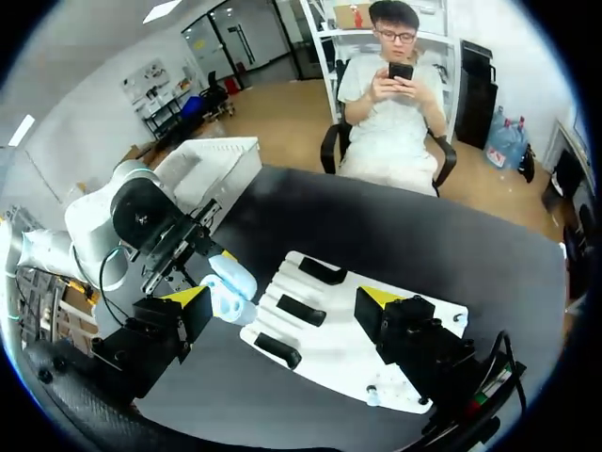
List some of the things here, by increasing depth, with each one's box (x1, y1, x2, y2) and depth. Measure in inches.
1. white plastic board: [240, 251, 467, 413], 8.0 in
2. white plastic basket: [154, 137, 261, 233], 21.9 in
3. black office chair: [321, 60, 457, 196], 35.0 in
4. cardboard box: [118, 142, 157, 166], 89.9 in
5. black office chair: [199, 71, 235, 116], 106.3 in

